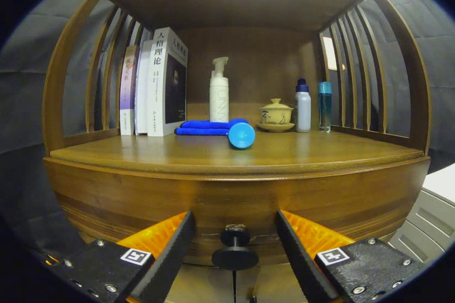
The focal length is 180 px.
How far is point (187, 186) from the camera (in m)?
0.136
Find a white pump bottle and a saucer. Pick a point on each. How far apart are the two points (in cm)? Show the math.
White pump bottle: at (219, 81), depth ≈ 37.6 cm
Saucer: at (272, 127), depth ≈ 38.1 cm
Gap in the image plane ≈ 16.6 cm
Depth gap = 38.1 − 37.6 = 0.5 cm
Distance = √(gap in the image plane² + depth gap²) = √(16.6² + 0.5²) = 16.6 cm
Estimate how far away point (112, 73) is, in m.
0.288
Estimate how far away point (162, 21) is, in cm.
36.7
